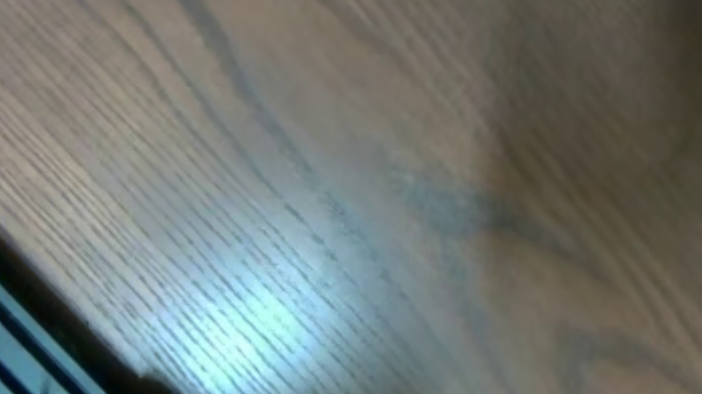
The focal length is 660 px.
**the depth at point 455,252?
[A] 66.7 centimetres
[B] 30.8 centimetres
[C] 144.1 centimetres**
B

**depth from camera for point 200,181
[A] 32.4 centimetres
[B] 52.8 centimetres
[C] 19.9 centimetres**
A

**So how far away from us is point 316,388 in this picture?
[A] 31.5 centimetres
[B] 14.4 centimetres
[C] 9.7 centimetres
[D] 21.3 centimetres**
A

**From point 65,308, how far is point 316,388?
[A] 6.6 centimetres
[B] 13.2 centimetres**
B

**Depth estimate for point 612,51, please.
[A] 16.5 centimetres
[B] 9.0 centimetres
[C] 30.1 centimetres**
C

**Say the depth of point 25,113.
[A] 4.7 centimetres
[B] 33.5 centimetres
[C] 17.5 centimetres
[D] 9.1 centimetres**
B

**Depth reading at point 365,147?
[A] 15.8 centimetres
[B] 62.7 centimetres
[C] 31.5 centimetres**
C

